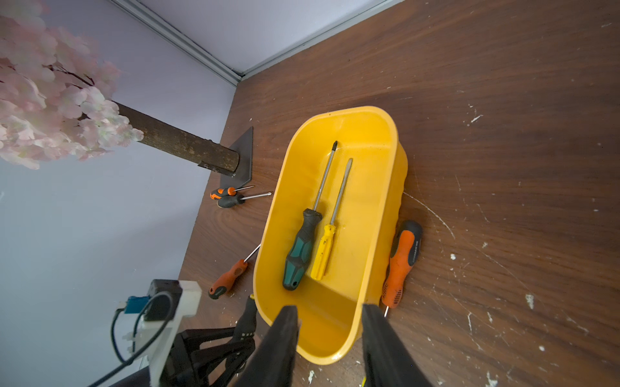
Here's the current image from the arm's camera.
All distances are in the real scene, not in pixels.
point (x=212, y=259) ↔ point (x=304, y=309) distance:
334 mm.
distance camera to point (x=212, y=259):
521 mm.
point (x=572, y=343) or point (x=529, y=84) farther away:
Point (x=529, y=84).
